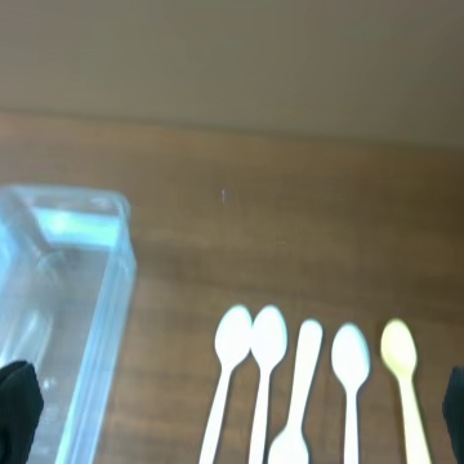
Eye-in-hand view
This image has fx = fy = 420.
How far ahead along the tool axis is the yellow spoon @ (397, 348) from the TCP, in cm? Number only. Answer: 25.6
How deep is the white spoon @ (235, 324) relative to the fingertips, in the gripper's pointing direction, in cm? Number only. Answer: 27.9
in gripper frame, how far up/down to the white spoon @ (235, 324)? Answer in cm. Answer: 19.4 down
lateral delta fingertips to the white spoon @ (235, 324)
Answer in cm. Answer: 0.8 left
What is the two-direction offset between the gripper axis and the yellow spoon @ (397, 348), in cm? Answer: 15.3 right, then 20.6 down
